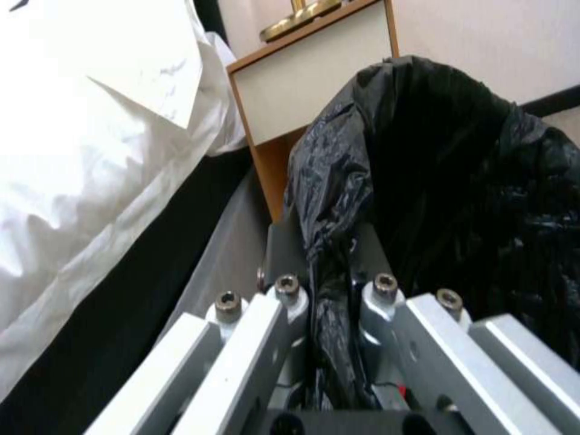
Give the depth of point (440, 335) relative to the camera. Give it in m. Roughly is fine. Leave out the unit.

0.07

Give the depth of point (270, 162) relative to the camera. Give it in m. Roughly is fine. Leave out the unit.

0.84

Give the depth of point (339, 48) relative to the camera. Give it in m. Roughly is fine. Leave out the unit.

0.65

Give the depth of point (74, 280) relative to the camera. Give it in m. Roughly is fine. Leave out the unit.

0.33

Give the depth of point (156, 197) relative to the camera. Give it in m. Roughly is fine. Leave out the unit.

0.47

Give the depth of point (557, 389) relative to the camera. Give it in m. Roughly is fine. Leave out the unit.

0.06

